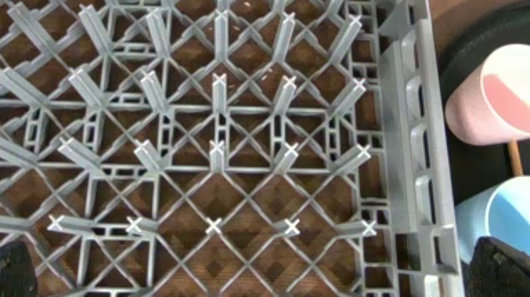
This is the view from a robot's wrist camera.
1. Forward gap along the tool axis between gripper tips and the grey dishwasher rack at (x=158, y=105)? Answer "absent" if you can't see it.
About 11.2 inches, forward only.
